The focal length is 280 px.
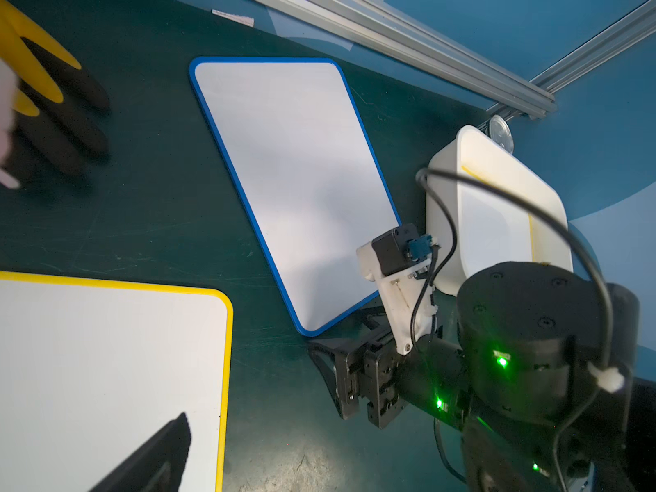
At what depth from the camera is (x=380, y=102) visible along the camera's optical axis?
0.43m

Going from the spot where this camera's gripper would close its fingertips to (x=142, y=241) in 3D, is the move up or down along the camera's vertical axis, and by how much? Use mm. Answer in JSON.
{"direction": "up", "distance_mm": 59}

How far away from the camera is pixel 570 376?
0.13m

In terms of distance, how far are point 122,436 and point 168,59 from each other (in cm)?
31.2

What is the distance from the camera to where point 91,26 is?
0.25m

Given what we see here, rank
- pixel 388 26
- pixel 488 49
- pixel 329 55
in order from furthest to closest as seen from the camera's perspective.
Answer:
1. pixel 488 49
2. pixel 329 55
3. pixel 388 26

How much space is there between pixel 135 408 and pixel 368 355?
0.19 meters

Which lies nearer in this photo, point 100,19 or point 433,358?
point 433,358

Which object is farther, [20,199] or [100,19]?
[100,19]

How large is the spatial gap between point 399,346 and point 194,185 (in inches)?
8.96

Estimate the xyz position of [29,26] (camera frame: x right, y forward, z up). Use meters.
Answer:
(-0.213, 0.203, 0.147)

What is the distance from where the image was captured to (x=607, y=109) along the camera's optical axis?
0.51 metres

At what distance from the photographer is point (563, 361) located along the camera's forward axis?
126 millimetres

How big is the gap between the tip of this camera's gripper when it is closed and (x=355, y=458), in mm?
259

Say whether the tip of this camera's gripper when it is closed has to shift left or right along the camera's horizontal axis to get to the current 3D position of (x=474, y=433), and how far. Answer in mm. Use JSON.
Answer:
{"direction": "right", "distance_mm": 46}

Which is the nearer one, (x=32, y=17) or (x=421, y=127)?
(x=32, y=17)

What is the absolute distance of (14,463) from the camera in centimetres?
16.7

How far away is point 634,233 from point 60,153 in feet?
2.54

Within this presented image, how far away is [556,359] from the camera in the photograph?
0.13 meters

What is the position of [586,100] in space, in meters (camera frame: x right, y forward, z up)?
(0.477, 0.534, 0.251)

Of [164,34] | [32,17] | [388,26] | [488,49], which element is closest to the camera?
[32,17]

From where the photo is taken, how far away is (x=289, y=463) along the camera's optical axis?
0.836 feet

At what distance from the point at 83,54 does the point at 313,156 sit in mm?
220

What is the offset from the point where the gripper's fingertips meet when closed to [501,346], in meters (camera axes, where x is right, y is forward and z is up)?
(0.086, 0.042, 0.010)

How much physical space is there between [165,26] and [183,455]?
347mm

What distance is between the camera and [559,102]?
56.4 cm

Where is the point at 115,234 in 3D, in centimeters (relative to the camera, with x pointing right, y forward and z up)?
(-17.4, 22.3, 0.8)
